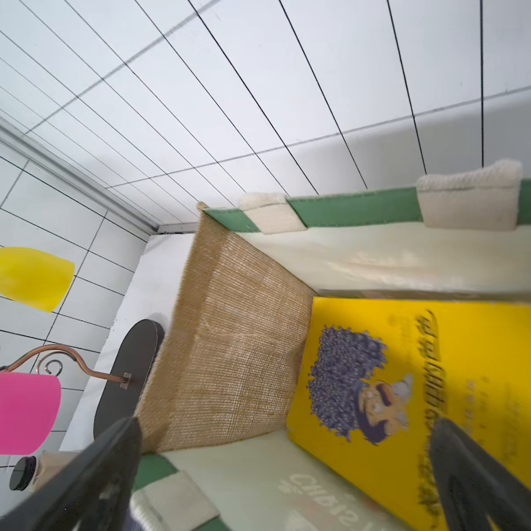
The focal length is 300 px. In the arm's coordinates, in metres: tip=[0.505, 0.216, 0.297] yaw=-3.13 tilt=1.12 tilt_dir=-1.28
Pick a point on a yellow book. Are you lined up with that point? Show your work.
Yellow book: at (403, 363)
Going straight down, the gripper lands at: (403, 458)
Offset right in the picture ≈ 0.016 m
Offset up in the picture ≈ 0.063 m
Picture right, in the arm's axes = (cos(yaw), sin(yaw)) = (cos(-3.13), sin(-3.13)) = (-1.000, -0.012)
Picture up, in the arm's axes = (-sin(yaw), cos(yaw)) = (0.012, -1.000)
Move = offset right × picture right + offset up × picture up = 0.016 × (-1.000, -0.012) + 0.063 × (0.012, -1.000) = (-0.015, -0.063) m
Target = tip + move = (0.505, 0.216) + (-0.015, -0.063) = (0.490, 0.153) m
Length of the move = √((-0.015)² + (-0.063)²) = 0.065 m
Lined up (within 0.02 m)? 0.065 ≥ 0.02, so no
